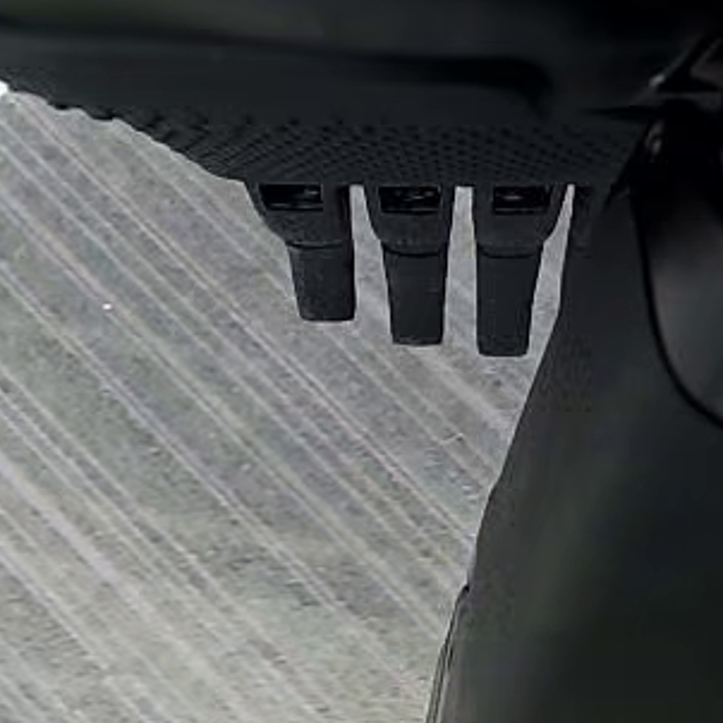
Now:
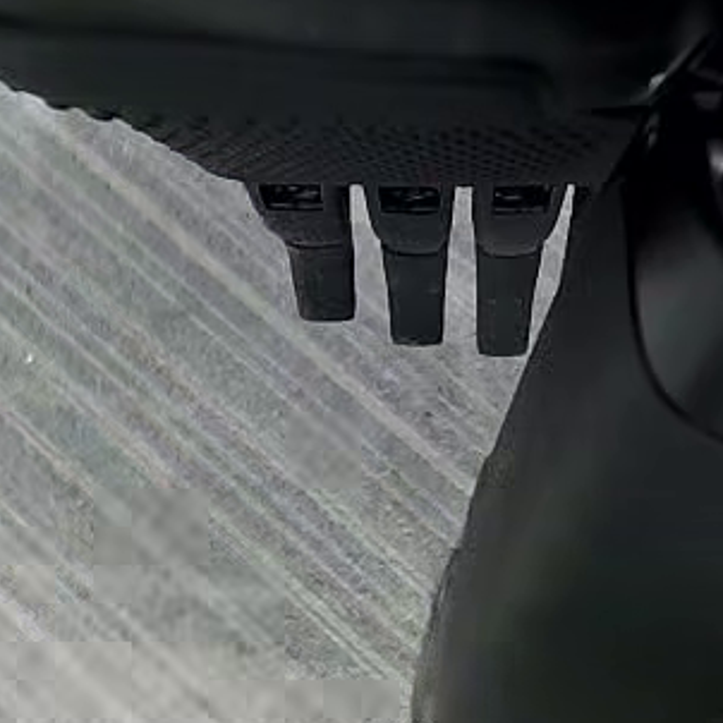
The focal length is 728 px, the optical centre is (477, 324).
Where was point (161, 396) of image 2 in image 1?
[234, 351]
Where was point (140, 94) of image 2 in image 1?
on the gripper
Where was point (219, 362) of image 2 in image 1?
[290, 320]
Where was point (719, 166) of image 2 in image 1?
on the gripper
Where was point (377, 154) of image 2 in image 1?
on the gripper
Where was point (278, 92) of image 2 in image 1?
on the gripper
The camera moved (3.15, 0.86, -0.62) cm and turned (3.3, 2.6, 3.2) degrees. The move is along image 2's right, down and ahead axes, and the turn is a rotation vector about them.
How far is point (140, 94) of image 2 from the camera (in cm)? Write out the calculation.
Match in image 1: it moves with the camera, so can't triangulate
Depth ≈ 6.6 cm
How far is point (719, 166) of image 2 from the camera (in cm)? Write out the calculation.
Match in image 1: it moves with the camera, so can't triangulate
Depth ≈ 5.7 cm
